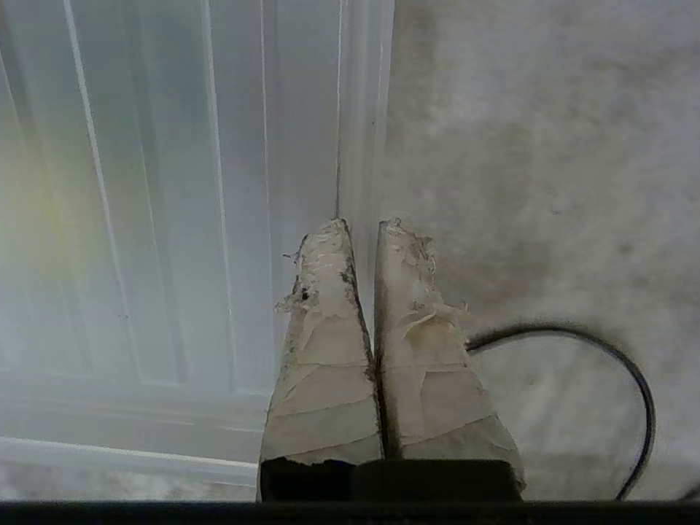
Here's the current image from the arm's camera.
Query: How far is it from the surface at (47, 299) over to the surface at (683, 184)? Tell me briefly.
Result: That's roughly 373 mm.
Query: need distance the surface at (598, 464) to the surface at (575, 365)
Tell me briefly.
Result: approx 126 mm
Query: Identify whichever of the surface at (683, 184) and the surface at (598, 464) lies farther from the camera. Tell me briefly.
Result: I think the surface at (598, 464).
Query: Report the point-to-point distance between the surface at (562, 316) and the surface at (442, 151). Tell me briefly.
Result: I get 151 mm.
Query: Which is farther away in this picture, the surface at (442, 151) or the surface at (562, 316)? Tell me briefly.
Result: The surface at (562, 316) lies farther out.
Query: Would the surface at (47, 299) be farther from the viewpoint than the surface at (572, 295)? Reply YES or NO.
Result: NO
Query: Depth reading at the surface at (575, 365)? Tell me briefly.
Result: Looks like 348 mm.
